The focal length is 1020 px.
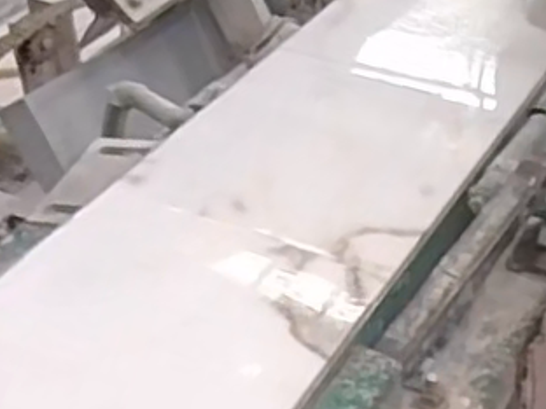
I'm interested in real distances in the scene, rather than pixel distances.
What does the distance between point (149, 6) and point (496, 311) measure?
0.611 m

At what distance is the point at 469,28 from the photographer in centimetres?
123.1

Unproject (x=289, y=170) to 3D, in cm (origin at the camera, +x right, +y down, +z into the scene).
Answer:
(1.6, -3.4, 100.2)

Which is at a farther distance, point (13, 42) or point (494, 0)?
point (13, 42)

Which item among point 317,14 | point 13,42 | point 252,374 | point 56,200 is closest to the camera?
point 252,374

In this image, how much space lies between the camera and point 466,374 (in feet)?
2.846

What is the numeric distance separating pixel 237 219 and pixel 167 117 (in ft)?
0.883

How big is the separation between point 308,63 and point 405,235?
1.120 ft

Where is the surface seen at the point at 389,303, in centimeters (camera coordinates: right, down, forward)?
(9.8, 8.3, 86.5)

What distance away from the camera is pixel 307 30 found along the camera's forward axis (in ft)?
4.165

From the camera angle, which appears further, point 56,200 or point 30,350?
point 56,200

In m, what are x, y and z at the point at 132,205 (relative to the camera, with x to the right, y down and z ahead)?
(-0.134, 0.000, 0.978)

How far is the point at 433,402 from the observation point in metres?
0.835

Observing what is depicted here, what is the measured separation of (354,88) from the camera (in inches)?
43.46

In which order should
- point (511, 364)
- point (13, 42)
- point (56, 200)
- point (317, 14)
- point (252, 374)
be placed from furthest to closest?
1. point (13, 42)
2. point (317, 14)
3. point (56, 200)
4. point (511, 364)
5. point (252, 374)

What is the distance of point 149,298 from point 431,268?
0.242 m

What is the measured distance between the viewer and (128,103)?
3.983 feet

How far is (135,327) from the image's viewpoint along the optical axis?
0.825m

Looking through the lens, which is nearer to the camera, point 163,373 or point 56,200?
point 163,373

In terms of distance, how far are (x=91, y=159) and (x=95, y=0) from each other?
0.245m

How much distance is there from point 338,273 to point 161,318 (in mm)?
155

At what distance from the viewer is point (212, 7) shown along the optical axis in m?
1.416

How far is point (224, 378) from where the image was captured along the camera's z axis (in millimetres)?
786
